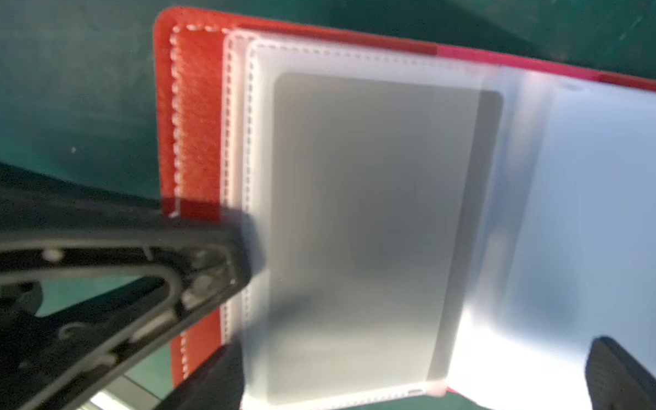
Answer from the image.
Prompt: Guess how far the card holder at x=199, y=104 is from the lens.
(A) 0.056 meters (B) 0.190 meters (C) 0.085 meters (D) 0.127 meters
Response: (C) 0.085 meters

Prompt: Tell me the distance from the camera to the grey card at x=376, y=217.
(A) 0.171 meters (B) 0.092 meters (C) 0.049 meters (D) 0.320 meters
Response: (B) 0.092 meters

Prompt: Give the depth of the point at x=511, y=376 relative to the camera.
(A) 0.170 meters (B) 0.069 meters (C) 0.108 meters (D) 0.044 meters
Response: (C) 0.108 meters

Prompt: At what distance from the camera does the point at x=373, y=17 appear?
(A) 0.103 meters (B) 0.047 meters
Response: (A) 0.103 meters

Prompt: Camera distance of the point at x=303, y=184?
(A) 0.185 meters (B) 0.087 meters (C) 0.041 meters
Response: (B) 0.087 meters

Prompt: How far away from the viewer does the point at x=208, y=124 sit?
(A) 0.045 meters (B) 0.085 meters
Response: (B) 0.085 meters

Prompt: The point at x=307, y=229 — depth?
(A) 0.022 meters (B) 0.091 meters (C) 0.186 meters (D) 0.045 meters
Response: (B) 0.091 meters

